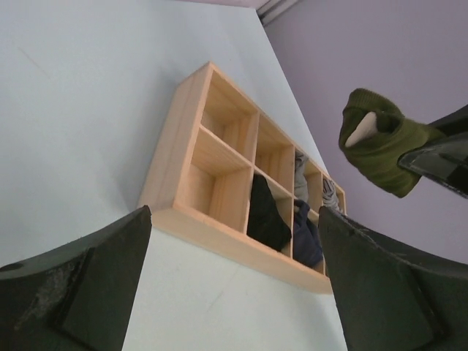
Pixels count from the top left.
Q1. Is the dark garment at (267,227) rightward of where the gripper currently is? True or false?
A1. true

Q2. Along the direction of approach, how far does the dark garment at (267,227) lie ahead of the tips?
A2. roughly 0.06 meters

